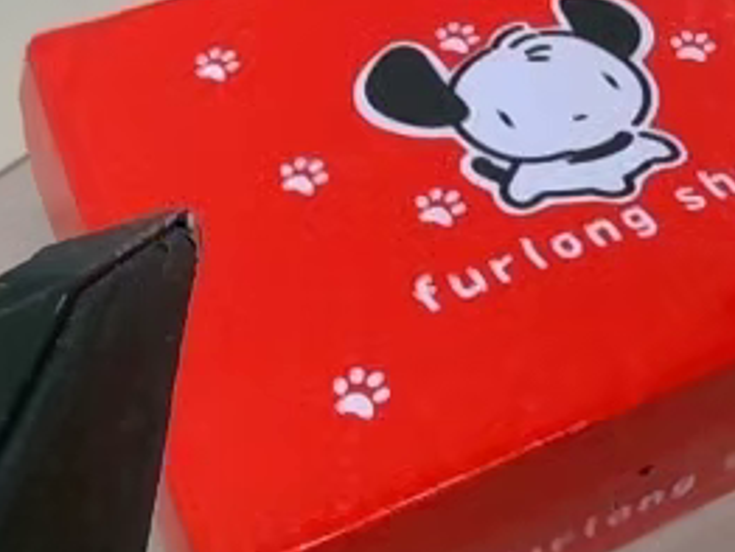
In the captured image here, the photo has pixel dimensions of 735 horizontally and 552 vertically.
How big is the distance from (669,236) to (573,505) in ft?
0.193

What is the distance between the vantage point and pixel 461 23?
0.866 ft

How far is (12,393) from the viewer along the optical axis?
0.071 meters

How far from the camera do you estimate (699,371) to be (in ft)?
0.659

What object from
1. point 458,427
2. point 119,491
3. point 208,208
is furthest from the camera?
point 208,208

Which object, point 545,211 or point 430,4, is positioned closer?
point 545,211

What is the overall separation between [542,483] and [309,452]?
0.046 m

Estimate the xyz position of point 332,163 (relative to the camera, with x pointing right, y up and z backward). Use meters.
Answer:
(-0.007, 0.025, -0.238)

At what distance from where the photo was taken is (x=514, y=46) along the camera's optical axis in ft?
0.844

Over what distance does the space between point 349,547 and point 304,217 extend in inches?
2.75

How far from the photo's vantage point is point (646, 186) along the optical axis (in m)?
0.227

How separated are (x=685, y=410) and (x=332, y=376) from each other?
0.225 ft

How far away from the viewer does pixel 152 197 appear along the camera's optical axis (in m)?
0.235

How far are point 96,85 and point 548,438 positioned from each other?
135 millimetres

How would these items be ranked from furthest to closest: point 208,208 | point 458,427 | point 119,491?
1. point 208,208
2. point 458,427
3. point 119,491

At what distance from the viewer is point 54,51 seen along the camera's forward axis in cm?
26.7

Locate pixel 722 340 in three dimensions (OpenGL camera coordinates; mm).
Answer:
(67, -12, -202)

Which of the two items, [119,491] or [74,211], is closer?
[119,491]

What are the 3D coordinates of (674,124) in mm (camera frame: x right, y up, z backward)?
(68, 34, -237)

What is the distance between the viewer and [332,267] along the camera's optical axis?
8.65 inches

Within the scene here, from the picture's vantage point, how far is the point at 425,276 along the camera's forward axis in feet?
0.712
